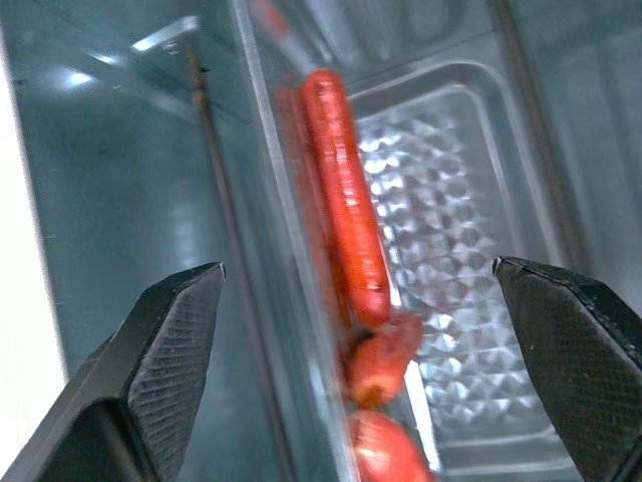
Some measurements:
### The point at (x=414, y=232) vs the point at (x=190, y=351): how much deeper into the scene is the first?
Roughly 167 millimeters.

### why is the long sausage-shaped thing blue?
it isn't, it's orange-red.

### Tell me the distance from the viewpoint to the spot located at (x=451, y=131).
Roughly 235 millimeters.

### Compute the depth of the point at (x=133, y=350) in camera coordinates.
Roughly 61 millimeters.

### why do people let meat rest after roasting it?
so it stays juicy when cut

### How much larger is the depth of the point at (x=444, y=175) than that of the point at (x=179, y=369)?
Roughly 169 millimeters.

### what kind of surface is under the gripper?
it's a shiny grey metal surface with a dimpled section.

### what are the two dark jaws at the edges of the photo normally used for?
they're used to grip and pick things up.

